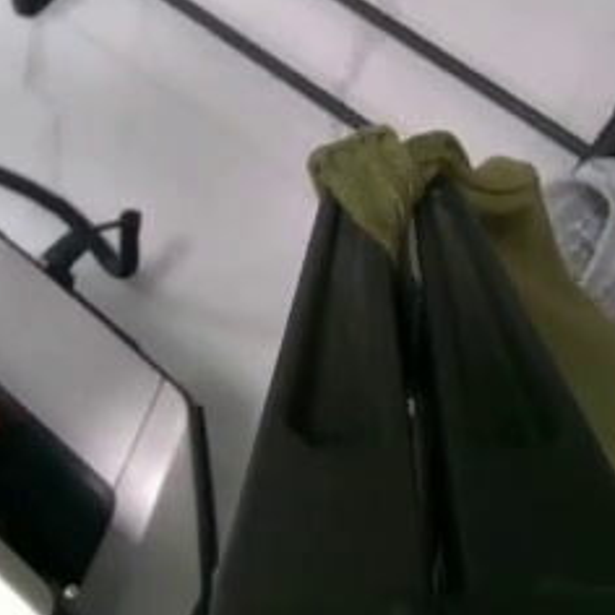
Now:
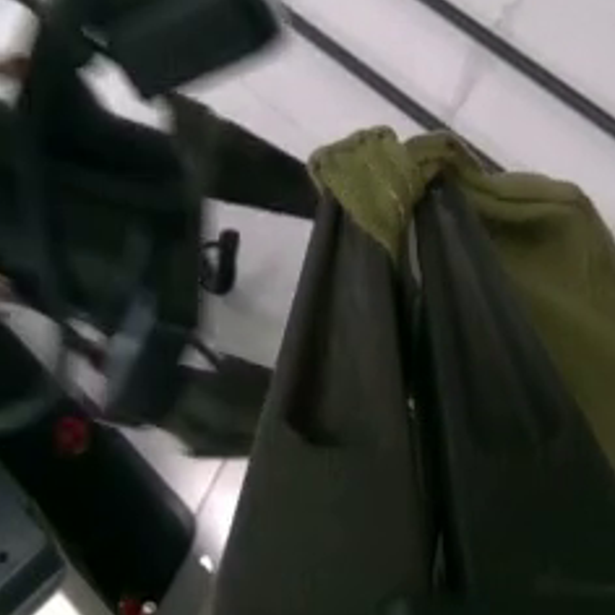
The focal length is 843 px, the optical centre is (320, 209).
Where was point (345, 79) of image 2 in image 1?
[237, 61]
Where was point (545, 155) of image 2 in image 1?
[436, 125]
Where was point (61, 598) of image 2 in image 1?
out of view
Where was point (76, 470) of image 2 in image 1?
out of view
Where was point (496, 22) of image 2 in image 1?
out of view
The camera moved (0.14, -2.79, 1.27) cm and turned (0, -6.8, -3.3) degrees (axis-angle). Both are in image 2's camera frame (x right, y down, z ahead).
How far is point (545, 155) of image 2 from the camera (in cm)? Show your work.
Same point in image 1: (436, 125)
Lens distortion: small
With the camera's turn undone = (436, 125) rotated by (0, 6.8, 3.3) degrees = (545, 133)
Shift in y = 133 - 155 = -22 px
Pixels from centre = 133 - 209 = -76 px
Depth = (focal length · move down - pixels from centre · move ahead) / shift = (843 · (-2.79) - (-76) · 1.27) / (-22) = (-2351.97 - (-96.52)) / (-22) = -2255.45 / (-22) = 102.5 cm
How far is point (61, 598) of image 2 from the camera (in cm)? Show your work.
Same point in image 1: out of view, so can't triangulate
Depth ≈ 43.2 cm
